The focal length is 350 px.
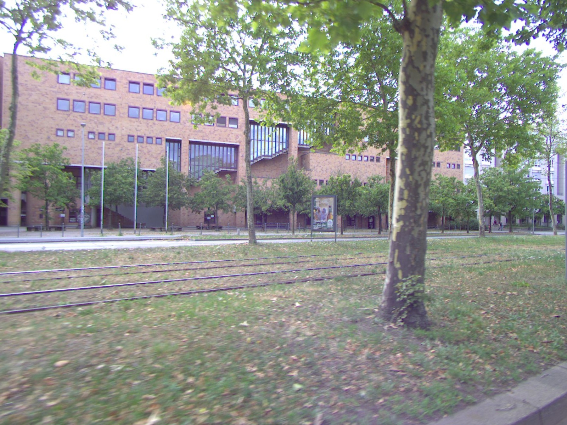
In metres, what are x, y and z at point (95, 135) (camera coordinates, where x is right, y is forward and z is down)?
(-24.76, 45.37, -9.78)

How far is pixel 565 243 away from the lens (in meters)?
7.48

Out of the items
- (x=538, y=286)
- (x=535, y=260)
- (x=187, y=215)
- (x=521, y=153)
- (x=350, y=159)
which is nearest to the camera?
(x=538, y=286)

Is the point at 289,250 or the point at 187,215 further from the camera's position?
the point at 187,215

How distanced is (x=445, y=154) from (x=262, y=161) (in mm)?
35216

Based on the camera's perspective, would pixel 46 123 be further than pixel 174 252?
Yes

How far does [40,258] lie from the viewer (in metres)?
10.5

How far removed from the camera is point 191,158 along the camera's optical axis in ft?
175

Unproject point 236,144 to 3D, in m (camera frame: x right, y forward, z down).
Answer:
(-7.17, 52.97, -9.92)

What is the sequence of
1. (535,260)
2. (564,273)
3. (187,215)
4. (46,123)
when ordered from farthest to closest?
1. (187,215)
2. (46,123)
3. (535,260)
4. (564,273)

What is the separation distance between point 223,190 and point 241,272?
104 feet

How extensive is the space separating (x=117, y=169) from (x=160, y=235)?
45.1ft

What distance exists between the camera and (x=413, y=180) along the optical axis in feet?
13.0

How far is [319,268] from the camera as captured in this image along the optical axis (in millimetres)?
9503

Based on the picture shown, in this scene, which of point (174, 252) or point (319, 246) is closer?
point (174, 252)

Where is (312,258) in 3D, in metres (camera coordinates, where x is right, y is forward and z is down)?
(0.97, 11.71, 1.47)

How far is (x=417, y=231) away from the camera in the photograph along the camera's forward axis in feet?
13.4

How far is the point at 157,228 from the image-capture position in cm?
3615

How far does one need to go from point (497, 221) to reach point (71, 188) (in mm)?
67447

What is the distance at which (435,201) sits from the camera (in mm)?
41991

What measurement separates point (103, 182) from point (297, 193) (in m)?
19.7

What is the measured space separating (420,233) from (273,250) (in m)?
10.1

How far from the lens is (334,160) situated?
57999 millimetres
